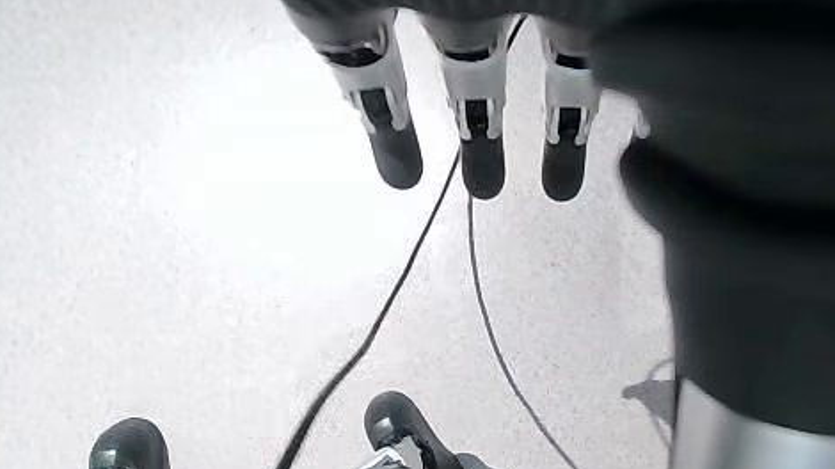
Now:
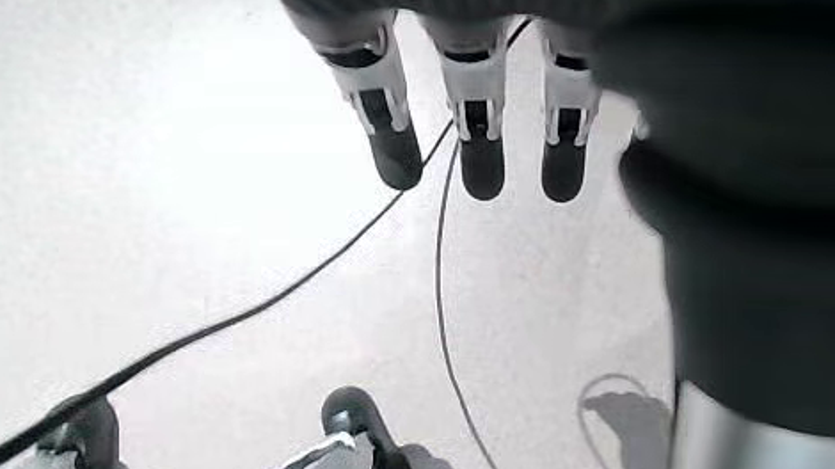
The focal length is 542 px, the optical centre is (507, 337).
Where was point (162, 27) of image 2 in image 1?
[173, 50]
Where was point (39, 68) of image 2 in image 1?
[60, 104]
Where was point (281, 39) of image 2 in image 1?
[289, 48]
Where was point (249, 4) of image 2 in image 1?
[255, 16]
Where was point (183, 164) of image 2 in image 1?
[206, 184]
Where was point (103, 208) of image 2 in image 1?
[134, 236]
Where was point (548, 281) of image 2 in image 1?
[580, 265]
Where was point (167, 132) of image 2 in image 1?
[188, 153]
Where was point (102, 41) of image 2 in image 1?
[117, 71]
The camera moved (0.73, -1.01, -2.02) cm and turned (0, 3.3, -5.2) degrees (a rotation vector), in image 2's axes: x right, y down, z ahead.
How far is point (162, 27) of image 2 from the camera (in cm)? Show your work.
Same point in image 1: (173, 50)
Lens distortion: small
With the camera's turn undone = (173, 50) rotated by (0, -3.3, 5.2) degrees = (157, 8)
Parallax in y = 8 - 27 = -19 px
Pixels from centre = 8 - 337 = -329 px
Depth = (focal length * move down - pixels from centre * move ahead) / parallax = (542 * (-1.01) - (-329) * (-2.02)) / (-19) = (-547.42 - 664.58) / (-19) = -1212 / (-19) = 63.8 cm
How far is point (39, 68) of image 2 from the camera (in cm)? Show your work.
Same point in image 1: (60, 104)
Lens distortion: too large to triangulate
Depth ≈ 62.7 cm
